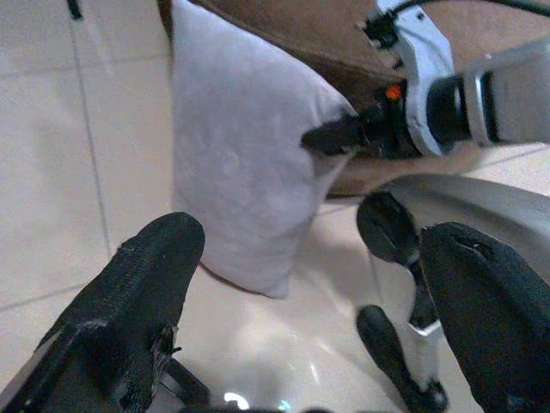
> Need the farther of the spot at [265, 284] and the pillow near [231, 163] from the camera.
The spot at [265, 284].
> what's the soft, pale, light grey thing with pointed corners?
it's a pillow.
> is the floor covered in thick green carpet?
no, the floor is made of pale, shiny tiles.
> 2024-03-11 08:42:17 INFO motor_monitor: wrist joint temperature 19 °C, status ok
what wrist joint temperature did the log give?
19 °c
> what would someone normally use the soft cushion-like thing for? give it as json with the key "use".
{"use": "resting your head or back on"}
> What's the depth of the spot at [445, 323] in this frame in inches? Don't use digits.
Three inches.
